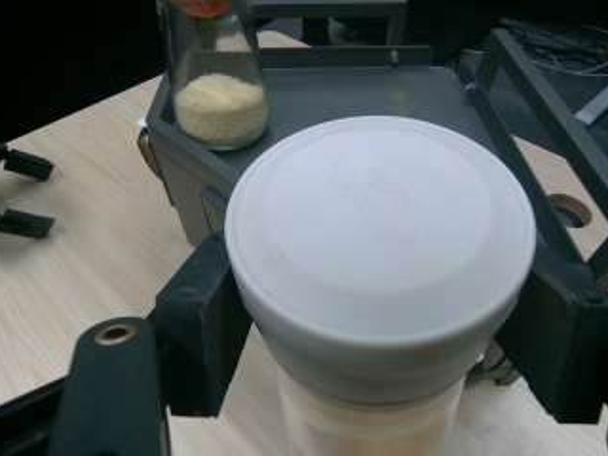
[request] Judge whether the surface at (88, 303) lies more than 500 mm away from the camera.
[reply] no
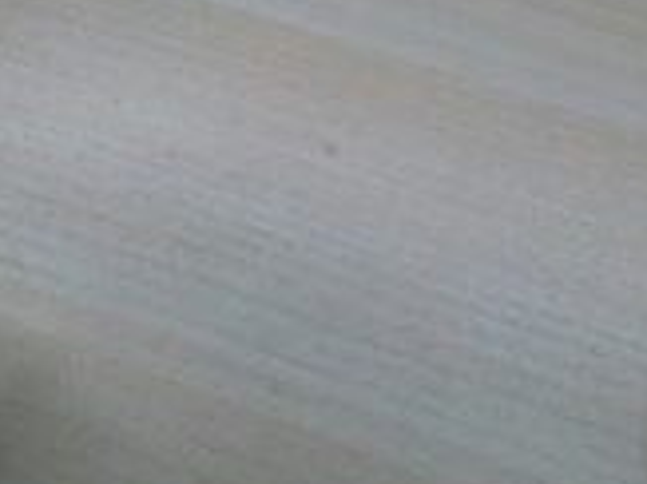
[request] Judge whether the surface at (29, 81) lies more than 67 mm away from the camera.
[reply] yes
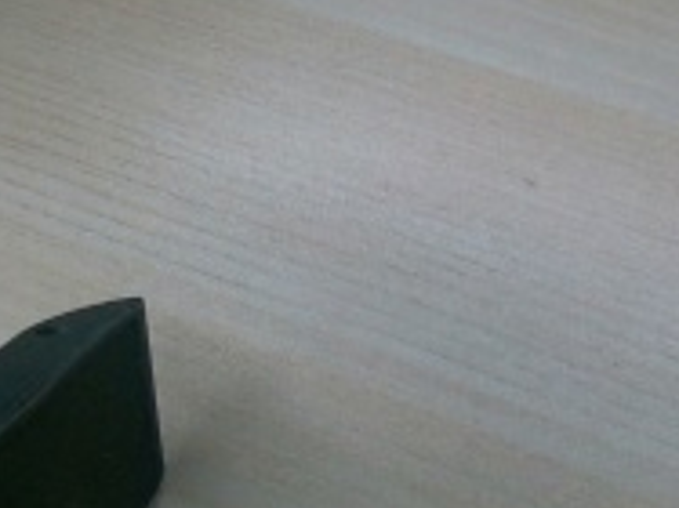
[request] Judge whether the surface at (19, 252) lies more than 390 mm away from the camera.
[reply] no
